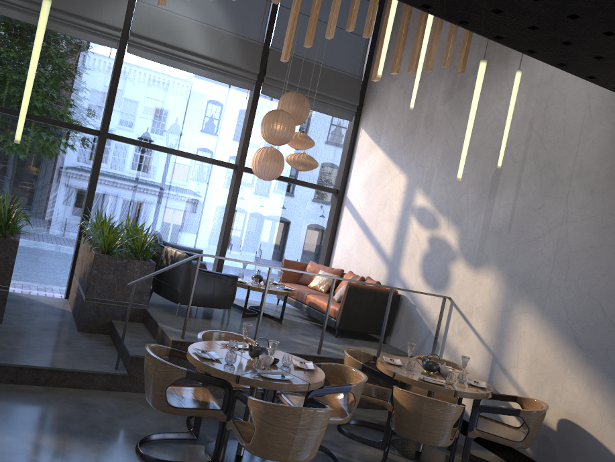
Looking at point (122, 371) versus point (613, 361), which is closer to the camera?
point (613, 361)

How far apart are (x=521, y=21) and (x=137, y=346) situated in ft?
17.9

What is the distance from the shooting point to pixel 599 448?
5132mm

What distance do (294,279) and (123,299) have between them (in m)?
3.31

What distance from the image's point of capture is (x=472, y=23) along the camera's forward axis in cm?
111

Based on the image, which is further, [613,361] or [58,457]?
[613,361]

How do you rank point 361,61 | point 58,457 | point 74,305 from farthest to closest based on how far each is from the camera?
point 361,61
point 74,305
point 58,457

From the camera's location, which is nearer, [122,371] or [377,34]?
[122,371]

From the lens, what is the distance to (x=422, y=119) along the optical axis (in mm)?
8359

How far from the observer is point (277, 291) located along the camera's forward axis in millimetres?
7739

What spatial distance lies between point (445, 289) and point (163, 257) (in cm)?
344

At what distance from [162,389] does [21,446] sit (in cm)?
101

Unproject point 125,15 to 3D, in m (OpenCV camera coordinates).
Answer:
(-2.55, -3.01, 8.22)

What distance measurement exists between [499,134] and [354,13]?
2172 millimetres

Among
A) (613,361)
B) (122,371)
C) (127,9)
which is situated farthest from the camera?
(127,9)

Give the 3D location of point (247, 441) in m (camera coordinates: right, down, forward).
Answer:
(-0.39, 1.35, 3.83)

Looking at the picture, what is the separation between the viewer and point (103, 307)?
6.73m

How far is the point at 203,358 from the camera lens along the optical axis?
14.4 ft

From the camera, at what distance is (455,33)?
7.26 metres

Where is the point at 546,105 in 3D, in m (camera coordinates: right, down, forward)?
(2.55, -1.33, 6.36)

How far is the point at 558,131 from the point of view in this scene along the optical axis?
6.15m

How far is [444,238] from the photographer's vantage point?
293 inches

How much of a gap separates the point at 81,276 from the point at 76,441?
3.41 m
